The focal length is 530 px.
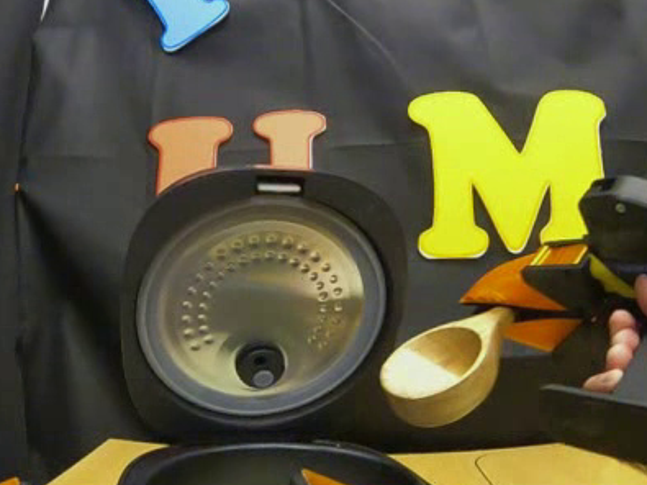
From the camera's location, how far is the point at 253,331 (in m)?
0.388

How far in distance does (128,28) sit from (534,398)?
110.0 centimetres

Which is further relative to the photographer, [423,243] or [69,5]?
[69,5]

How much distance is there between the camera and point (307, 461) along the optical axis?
15.09 inches

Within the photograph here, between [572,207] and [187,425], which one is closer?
[187,425]

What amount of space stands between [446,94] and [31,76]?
819 millimetres

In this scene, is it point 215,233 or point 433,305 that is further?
point 433,305

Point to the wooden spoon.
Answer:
[447,369]

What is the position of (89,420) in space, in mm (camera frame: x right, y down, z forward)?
(-414, 376, 832)

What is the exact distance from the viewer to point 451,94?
0.810m

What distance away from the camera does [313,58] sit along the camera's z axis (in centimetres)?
88.8

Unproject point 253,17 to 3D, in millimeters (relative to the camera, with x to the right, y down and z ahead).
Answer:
(-108, -497, 922)

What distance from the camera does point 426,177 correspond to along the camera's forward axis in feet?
2.654

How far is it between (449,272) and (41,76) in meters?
0.895

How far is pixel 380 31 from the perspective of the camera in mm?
857

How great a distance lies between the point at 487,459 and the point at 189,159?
752mm

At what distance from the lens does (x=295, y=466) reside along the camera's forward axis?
0.384m

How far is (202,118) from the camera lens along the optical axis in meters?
0.905
